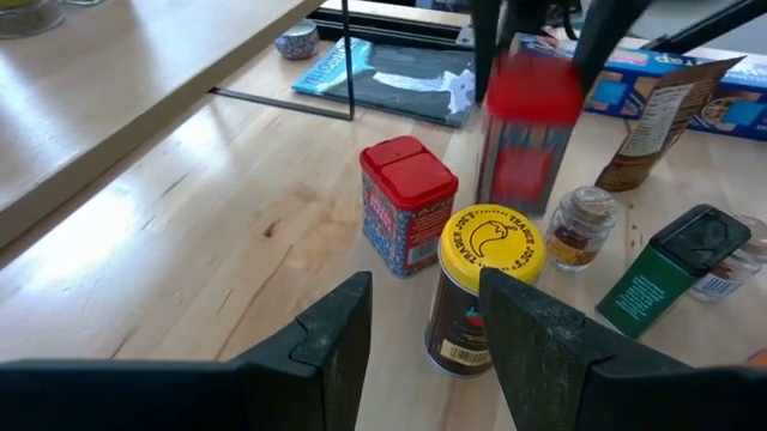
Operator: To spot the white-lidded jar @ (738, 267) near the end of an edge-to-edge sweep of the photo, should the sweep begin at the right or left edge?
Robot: left
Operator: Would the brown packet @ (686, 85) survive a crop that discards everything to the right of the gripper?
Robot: no
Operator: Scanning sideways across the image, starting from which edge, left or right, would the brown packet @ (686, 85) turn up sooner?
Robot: right
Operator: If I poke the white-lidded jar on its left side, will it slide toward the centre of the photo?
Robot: no
